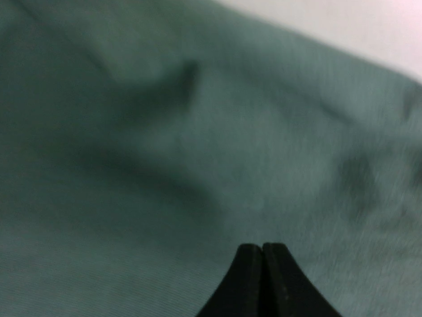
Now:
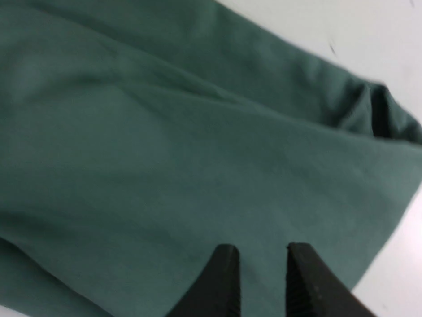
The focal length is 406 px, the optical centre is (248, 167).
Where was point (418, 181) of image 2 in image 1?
out of view
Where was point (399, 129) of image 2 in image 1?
out of view
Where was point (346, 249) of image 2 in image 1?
out of view
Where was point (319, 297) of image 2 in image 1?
on the gripper
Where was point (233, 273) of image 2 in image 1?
on the gripper
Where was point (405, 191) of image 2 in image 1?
out of view
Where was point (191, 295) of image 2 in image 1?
on the gripper
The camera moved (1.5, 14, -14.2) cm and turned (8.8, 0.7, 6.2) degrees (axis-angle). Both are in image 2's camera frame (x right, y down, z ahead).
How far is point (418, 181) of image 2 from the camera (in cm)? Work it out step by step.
Same point in image 1: out of view, so can't triangulate
Depth ≈ 30.3 cm
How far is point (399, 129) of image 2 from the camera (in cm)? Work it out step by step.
Same point in image 1: out of view, so can't triangulate
Depth ≈ 30.5 cm
